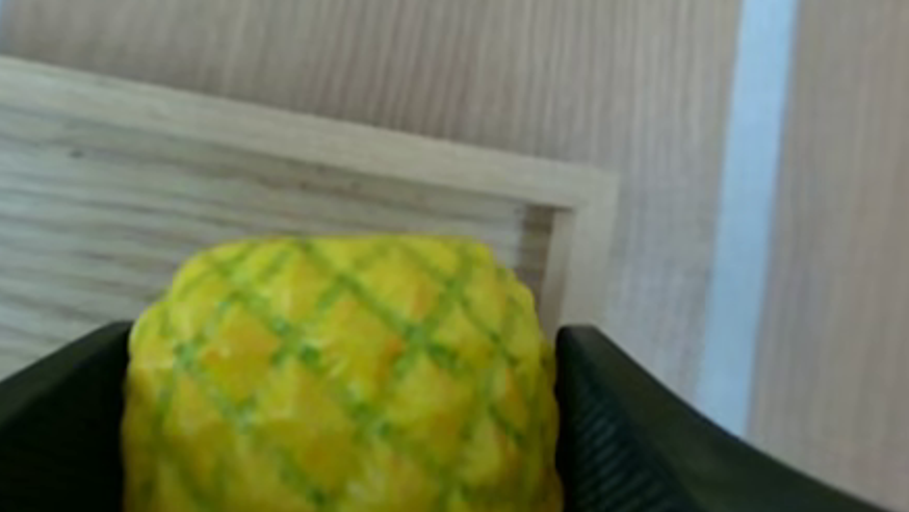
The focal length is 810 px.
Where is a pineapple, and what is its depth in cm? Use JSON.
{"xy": [344, 417], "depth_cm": 9.1}
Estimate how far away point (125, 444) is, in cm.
10.2
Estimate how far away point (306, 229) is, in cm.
15.3
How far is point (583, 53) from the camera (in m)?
0.171
